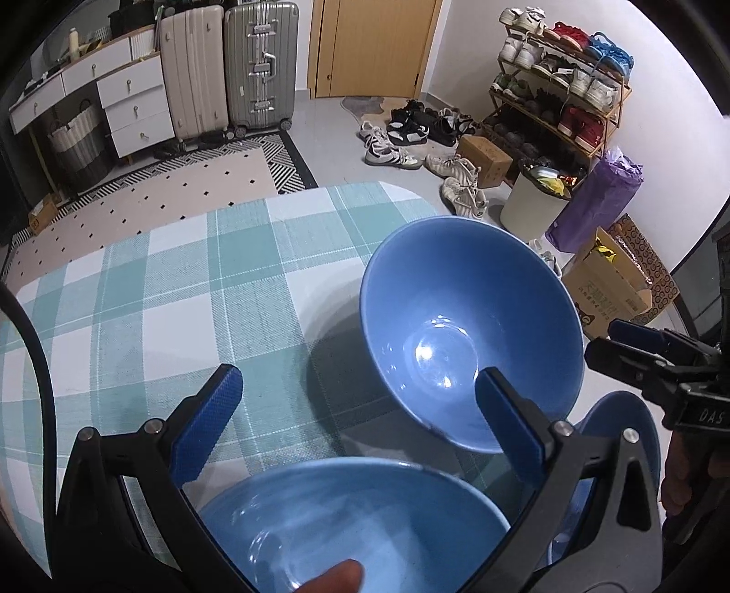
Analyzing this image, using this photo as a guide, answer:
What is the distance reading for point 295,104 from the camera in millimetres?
2074

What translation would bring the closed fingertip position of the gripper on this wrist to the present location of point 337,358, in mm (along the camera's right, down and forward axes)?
(-18, 37, 132)

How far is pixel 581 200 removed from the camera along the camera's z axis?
3.719 feet

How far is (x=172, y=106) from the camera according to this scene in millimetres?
1199

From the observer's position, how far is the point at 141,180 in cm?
126.5

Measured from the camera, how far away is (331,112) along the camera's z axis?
6.556ft

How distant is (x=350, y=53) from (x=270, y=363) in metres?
2.698

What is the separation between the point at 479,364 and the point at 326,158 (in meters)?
1.501

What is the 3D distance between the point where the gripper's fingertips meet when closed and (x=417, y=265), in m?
0.137

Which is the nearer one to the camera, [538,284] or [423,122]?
[538,284]

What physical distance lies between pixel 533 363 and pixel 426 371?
105 mm

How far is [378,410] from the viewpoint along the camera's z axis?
23.5cm

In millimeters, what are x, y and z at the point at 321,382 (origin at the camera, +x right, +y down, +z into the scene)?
(-32, 92, 246)

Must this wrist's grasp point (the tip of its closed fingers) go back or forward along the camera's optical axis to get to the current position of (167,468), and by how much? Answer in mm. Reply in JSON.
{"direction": "back", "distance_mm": 83}

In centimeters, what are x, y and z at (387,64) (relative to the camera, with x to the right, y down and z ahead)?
(30.2, -214.1, 208.6)

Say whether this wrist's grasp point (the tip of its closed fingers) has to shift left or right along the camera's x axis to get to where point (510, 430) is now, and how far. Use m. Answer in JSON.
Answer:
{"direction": "right", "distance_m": 0.053}

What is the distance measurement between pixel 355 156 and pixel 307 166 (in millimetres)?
316

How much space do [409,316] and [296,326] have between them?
0.113 metres

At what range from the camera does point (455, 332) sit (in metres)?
0.267

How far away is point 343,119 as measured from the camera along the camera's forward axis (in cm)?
191.8

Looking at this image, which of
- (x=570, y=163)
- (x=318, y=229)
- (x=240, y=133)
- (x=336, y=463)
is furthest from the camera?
(x=240, y=133)

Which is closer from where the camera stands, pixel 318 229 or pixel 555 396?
pixel 555 396

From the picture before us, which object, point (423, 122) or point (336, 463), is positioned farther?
point (423, 122)

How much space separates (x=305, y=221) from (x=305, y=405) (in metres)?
0.235

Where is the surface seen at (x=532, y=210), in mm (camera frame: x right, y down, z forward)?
(864, -357, 1140)

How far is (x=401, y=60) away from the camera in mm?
2094

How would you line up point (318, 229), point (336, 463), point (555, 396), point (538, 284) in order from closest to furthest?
point (336, 463) < point (555, 396) < point (538, 284) < point (318, 229)
